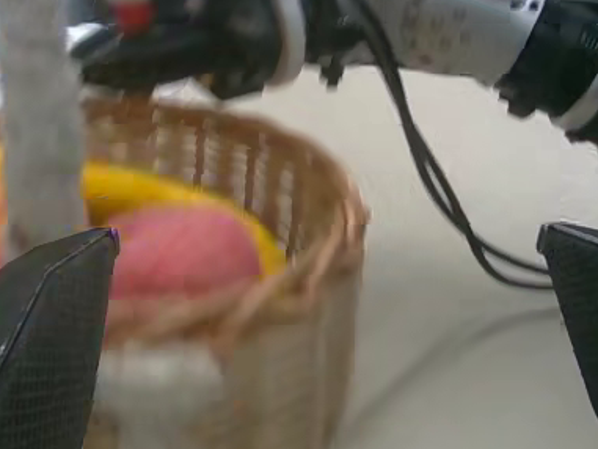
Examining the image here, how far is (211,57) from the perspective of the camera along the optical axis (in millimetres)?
299

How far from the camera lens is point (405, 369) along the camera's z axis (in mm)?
368

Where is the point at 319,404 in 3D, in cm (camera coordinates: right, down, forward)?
(0.6, 6.1, 21.4)

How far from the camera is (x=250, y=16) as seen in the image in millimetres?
293

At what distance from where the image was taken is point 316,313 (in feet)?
0.63

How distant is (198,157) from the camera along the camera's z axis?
1.087 ft

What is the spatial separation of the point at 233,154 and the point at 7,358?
0.874 feet

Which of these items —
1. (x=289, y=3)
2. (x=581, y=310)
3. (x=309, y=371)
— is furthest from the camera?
(x=289, y=3)

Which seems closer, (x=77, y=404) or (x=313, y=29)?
(x=77, y=404)

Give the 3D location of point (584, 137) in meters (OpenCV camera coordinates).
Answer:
(0.157, -0.048, 0.351)

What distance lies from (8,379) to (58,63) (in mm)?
93

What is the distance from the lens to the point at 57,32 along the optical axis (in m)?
0.13

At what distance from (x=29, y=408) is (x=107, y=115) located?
10.57 inches

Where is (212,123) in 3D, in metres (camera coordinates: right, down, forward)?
(-0.046, -0.053, 0.322)

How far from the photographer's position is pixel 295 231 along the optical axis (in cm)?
29.8

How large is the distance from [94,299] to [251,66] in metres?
0.24

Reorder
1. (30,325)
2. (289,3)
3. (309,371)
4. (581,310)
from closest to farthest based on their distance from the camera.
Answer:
(30,325), (581,310), (309,371), (289,3)

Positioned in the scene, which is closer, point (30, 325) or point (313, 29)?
point (30, 325)

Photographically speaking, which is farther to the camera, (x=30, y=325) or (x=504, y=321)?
(x=504, y=321)

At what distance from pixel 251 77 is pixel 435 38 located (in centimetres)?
10.0

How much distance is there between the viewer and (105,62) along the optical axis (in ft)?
0.93

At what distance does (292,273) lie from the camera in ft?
0.63

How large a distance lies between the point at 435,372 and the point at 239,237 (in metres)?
0.19
